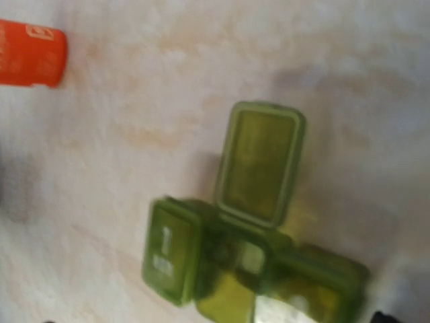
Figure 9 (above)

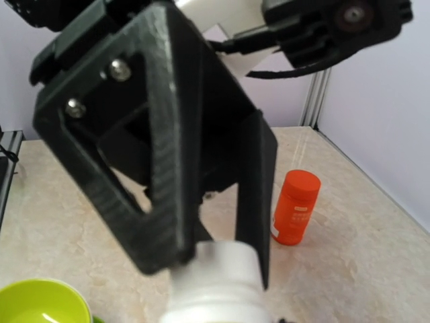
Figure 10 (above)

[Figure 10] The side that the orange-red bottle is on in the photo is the right.
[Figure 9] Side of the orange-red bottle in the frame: left.
